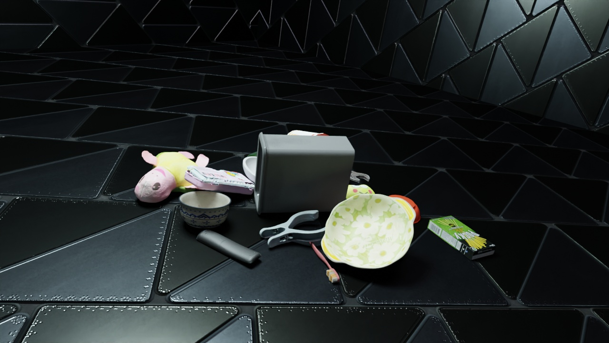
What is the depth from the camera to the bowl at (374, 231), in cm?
96.3
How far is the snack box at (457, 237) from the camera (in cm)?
109.8
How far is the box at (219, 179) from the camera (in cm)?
109.9
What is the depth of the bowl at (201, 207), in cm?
99.4
